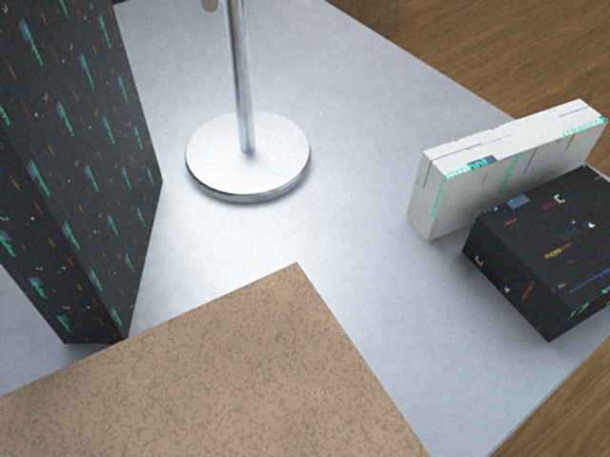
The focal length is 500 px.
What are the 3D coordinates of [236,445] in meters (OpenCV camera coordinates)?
(-0.043, 0.136, 0.316)

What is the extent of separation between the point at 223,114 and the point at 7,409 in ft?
1.32

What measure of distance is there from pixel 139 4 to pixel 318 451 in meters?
0.73

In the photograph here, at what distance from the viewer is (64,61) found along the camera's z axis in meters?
0.31

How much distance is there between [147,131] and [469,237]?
1.063ft

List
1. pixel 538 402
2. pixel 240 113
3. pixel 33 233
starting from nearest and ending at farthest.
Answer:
pixel 33 233
pixel 538 402
pixel 240 113

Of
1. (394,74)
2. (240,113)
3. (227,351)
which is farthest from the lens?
(394,74)

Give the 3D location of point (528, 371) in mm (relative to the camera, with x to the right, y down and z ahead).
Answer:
(185, 119, 416)

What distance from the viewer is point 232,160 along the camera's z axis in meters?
0.55

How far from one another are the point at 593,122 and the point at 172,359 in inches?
17.11

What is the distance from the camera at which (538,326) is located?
0.43 metres

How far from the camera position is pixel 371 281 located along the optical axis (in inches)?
18.49

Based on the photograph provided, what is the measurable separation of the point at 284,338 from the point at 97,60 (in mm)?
243

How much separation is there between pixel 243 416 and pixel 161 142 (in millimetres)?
365

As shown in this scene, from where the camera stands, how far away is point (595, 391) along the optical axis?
112.0 cm

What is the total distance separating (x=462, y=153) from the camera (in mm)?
450

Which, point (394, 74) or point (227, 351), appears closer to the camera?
point (227, 351)

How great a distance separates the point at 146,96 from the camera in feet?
2.10

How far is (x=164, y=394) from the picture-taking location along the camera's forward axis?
0.34 meters

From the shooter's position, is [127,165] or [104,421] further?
[127,165]

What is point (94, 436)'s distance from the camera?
0.32m

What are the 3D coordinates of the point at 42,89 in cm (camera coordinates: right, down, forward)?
(-14.8, -7.8, 28.4)
